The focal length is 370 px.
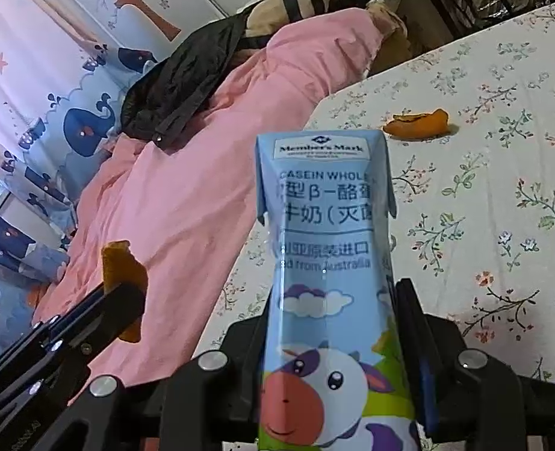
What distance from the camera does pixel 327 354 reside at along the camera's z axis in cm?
7.3

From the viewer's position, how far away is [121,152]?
1.357 m

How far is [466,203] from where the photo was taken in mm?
231

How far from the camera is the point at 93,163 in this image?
1447 millimetres

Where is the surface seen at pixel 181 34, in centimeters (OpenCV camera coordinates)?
(-45.7, -82.6, 145.5)

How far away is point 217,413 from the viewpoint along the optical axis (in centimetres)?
7.1

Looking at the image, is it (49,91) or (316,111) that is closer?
(316,111)

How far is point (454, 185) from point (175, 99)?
0.873 m

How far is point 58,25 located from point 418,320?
1.823m

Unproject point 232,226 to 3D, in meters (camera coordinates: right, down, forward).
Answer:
(-0.056, 0.002, 0.452)

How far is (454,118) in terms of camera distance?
292mm

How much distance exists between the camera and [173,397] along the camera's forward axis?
0.070 m

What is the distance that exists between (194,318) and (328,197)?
0.326m

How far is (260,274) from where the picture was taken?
0.363m

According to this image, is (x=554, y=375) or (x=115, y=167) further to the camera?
(x=115, y=167)

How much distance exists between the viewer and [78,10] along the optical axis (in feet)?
4.673

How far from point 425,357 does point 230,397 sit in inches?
1.69

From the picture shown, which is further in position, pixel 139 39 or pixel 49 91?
pixel 139 39

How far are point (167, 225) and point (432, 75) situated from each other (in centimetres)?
37.4

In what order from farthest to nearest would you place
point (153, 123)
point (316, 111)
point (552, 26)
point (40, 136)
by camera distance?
point (40, 136) → point (153, 123) → point (316, 111) → point (552, 26)

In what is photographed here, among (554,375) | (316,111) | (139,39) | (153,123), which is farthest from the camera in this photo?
(139,39)

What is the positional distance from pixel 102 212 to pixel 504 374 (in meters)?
1.227

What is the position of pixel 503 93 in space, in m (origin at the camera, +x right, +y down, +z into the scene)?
(0.191, -0.114, 0.261)
